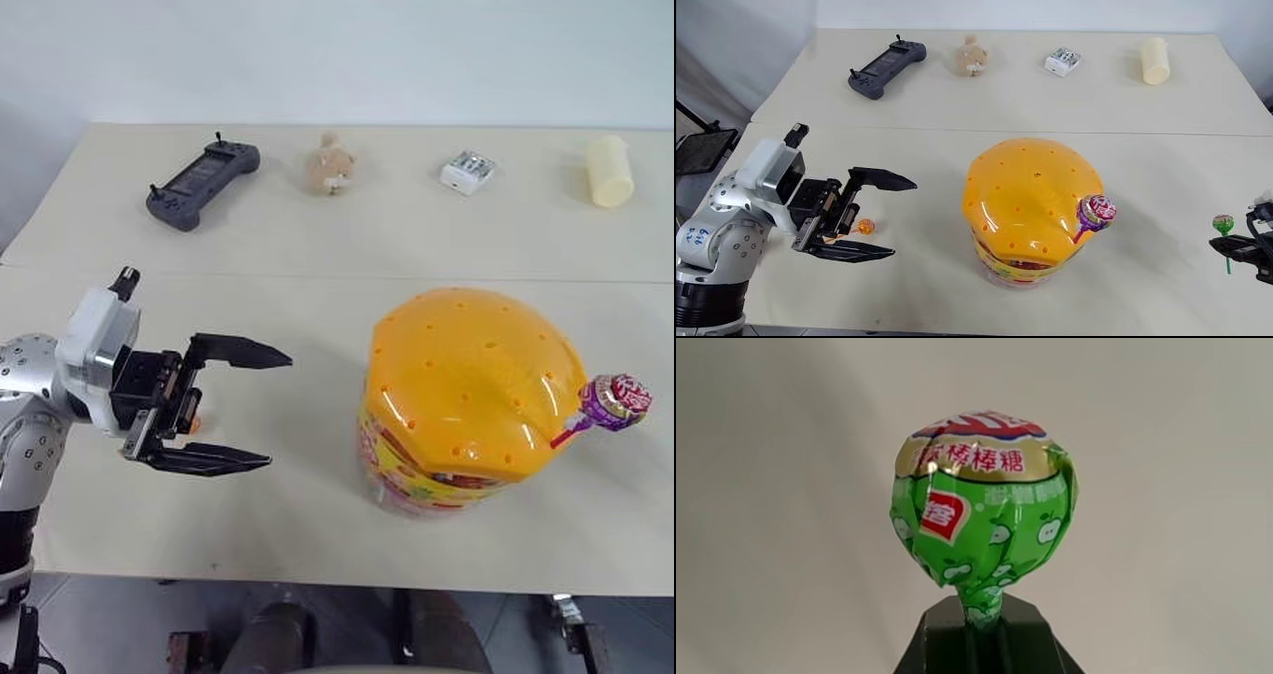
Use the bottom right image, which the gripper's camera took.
Tell me the width of the green lollipop near (x=983, y=510) in the real world. Give it in centimetres. Roughly is fine.
3 centimeters.
